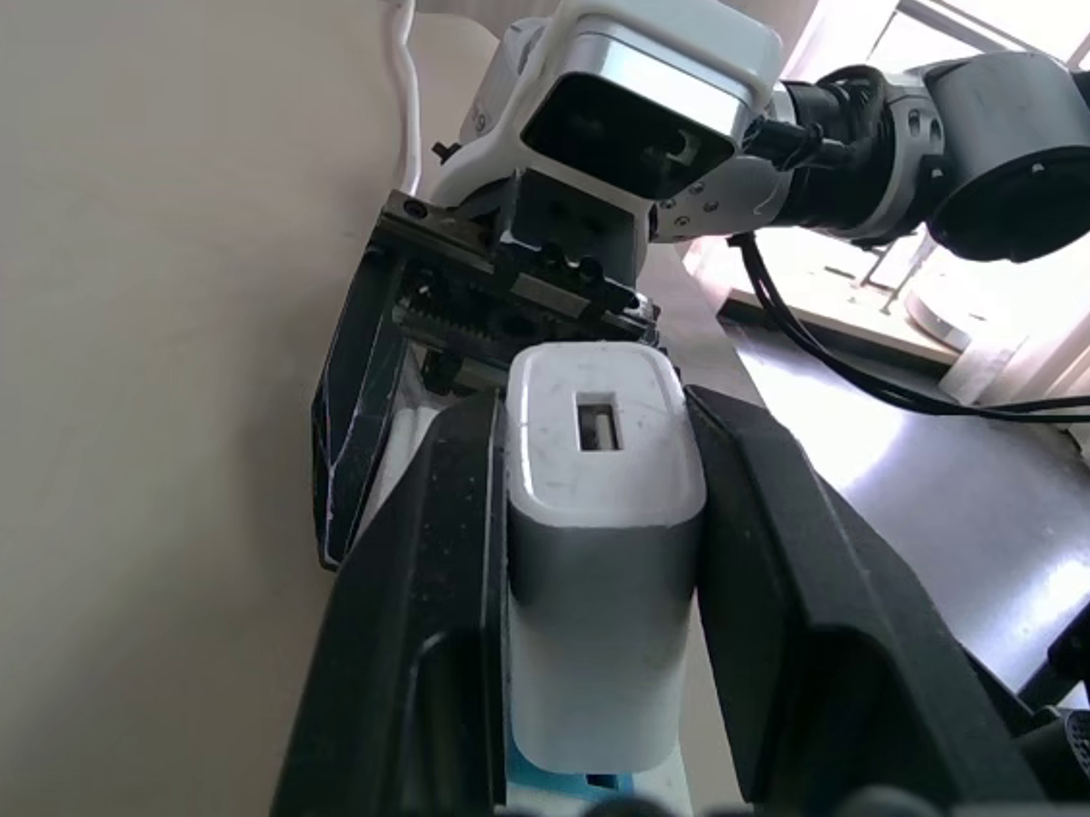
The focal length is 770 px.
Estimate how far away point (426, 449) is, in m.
0.083
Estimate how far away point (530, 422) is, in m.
0.091
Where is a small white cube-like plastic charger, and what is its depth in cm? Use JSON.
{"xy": [602, 568], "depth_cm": 8.2}
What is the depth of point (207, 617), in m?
0.149
